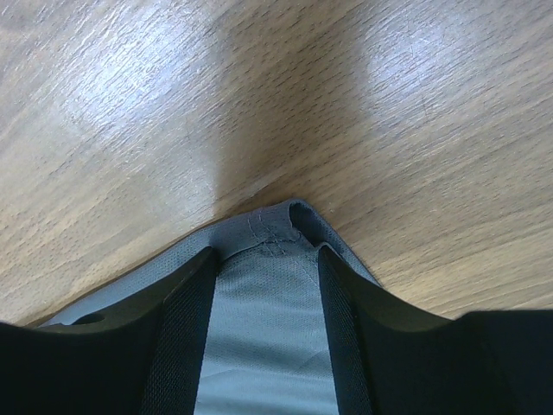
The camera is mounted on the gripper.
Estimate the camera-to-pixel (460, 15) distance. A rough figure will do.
Roughly 4 inches
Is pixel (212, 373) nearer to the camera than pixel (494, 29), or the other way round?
Pixel (494, 29)
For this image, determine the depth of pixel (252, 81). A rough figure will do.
Roughly 4 inches
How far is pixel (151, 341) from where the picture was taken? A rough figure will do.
Roughly 3 inches
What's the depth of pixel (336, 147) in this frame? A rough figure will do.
Roughly 5 inches
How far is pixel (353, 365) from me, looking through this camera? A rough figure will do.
Roughly 3 inches
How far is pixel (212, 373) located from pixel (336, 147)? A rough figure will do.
Roughly 7 inches
